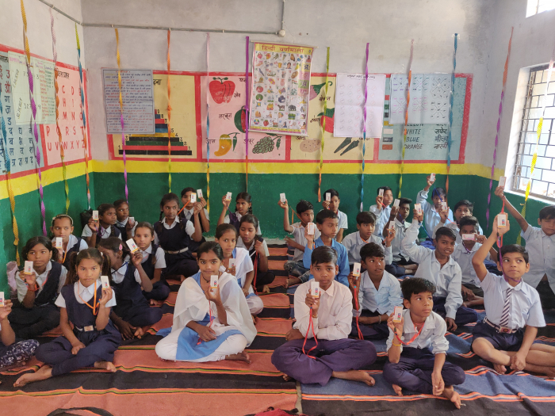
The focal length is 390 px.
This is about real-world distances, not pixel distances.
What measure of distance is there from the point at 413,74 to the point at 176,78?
9.54ft

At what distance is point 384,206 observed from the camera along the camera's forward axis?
178 inches

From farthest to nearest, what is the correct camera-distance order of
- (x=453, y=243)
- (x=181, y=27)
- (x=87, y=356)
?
1. (x=181, y=27)
2. (x=453, y=243)
3. (x=87, y=356)

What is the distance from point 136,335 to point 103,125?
2.94 metres

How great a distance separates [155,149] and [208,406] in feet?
11.2

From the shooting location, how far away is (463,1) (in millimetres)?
4680

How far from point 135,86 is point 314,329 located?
3.66m

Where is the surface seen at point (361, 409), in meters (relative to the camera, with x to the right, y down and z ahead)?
(0.45, 1.08, 2.08)

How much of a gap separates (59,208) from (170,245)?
124 centimetres

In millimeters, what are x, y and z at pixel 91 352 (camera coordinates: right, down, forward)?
(-1134, 880, 2357)

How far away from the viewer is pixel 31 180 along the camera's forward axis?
11.3ft

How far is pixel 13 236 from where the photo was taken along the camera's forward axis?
3254mm

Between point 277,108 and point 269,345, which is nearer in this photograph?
point 269,345

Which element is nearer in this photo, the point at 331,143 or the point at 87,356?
the point at 87,356

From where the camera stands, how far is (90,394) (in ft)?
7.03

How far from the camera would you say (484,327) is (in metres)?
2.60

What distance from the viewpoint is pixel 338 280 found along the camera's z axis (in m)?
3.18

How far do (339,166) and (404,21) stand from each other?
191 cm

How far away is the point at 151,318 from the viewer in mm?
2838

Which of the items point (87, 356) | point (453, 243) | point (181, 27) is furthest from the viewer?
point (181, 27)

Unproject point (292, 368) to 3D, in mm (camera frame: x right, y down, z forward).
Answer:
(90, 932, 2250)

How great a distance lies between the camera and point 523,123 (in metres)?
4.31

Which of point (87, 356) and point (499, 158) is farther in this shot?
point (499, 158)
